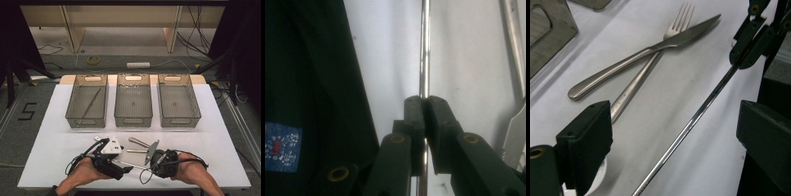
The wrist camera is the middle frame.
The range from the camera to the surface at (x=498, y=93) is 14.7cm.
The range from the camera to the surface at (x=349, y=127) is 21.9cm.
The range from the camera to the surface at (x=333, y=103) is 22.0cm.
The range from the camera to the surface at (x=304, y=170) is 20.9cm.
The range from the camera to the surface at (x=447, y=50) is 14.9cm.
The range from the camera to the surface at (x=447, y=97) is 15.0cm.
